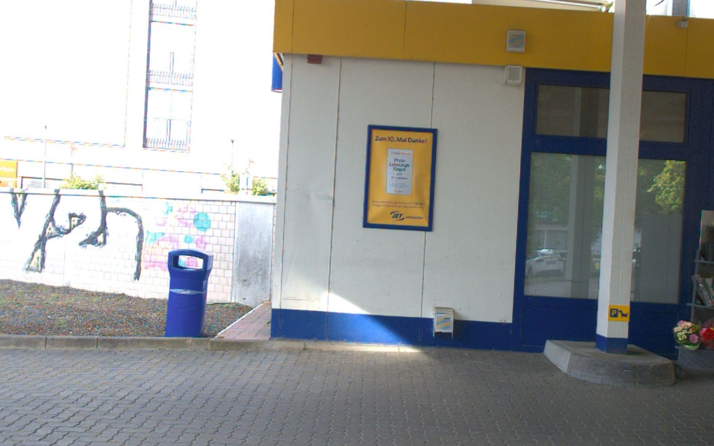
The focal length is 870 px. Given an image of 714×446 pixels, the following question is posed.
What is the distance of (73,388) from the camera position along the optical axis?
7306 mm

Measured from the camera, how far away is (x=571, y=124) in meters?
9.36

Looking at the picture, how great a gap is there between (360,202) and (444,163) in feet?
3.23

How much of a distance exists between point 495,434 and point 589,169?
13.5 ft

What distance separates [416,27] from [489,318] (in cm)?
305

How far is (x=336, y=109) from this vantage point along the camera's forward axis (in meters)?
9.26

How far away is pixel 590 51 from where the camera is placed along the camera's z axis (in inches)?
360

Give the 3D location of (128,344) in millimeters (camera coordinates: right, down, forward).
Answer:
(-2429, 1230, 9207)

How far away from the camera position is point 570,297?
9.26 m

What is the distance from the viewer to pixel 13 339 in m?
9.30

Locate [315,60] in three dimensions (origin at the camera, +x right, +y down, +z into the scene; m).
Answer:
(-0.44, -1.64, 9.23)

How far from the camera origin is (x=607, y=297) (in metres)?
8.58

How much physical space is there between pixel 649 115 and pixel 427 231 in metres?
2.69

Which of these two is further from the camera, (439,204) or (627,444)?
(439,204)

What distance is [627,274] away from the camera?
27.3 ft

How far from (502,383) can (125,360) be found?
373cm

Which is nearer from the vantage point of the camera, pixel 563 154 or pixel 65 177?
pixel 563 154

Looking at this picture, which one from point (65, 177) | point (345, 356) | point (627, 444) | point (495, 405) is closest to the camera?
point (627, 444)

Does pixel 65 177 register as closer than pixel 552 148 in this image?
No

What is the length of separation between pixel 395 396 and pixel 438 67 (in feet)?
12.0

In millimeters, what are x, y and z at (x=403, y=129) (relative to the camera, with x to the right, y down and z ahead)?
(497, -948, 9289)

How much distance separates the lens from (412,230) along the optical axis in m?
9.26

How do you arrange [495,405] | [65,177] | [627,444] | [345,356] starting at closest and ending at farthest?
[627,444] → [495,405] → [345,356] → [65,177]
